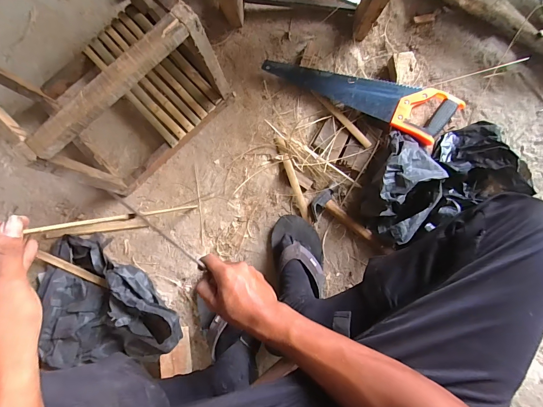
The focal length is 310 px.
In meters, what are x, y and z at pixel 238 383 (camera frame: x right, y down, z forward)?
(-0.054, 0.305, 0.531)

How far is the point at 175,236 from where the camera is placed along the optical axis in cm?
68.9

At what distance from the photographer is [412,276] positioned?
464mm

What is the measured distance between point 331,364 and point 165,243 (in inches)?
17.80

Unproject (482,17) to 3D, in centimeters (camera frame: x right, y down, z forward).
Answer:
(48.0, -42.2, 67.6)

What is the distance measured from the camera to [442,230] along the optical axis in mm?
463

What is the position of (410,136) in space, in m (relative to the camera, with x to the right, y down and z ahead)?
(0.301, -0.145, 0.654)

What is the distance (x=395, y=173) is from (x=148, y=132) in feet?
1.793

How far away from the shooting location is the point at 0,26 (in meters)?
0.810

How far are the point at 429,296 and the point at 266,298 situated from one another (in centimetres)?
21.6

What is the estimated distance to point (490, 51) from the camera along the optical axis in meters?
0.710

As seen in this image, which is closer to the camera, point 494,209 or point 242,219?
point 494,209

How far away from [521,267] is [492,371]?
13.4 cm

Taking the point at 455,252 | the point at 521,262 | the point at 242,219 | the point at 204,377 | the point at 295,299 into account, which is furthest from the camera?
the point at 242,219

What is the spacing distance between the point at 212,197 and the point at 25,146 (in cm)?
32.6

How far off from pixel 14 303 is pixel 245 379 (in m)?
0.404

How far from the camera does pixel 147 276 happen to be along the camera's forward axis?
67.6cm

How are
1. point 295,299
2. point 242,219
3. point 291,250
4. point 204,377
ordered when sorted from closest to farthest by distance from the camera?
point 204,377
point 295,299
point 291,250
point 242,219

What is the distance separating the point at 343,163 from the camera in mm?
695

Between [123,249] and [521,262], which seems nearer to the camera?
[521,262]

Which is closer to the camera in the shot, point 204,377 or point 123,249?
point 204,377

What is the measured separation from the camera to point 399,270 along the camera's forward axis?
0.475m

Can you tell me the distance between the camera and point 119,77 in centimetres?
45.2
